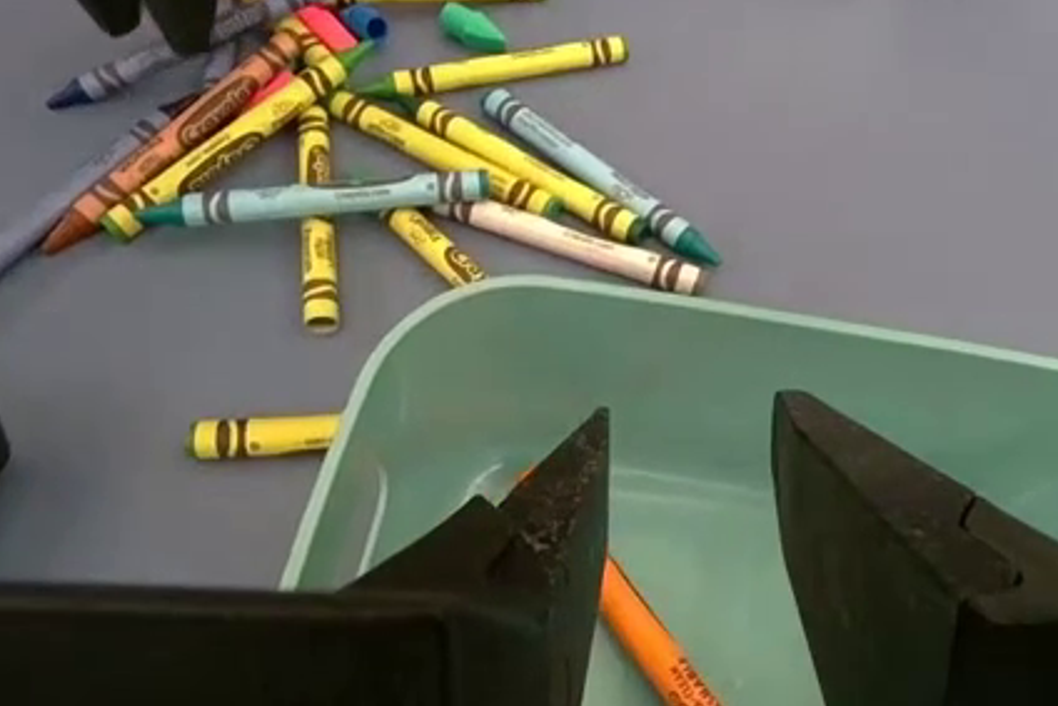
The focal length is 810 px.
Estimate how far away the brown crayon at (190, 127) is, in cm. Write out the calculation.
True span ≈ 9.7 cm
Endpoints: (45, 252), (303, 32)
Span in pixels = √((303 − 45)² + (252 − 32)²) = 339 px
Distance = focal length × true span ÷ span in pixels = 810 × 9.7 ÷ 339 = 23.2 cm
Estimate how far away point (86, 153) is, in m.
0.234
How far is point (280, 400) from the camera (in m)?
0.196
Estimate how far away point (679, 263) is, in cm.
22.2
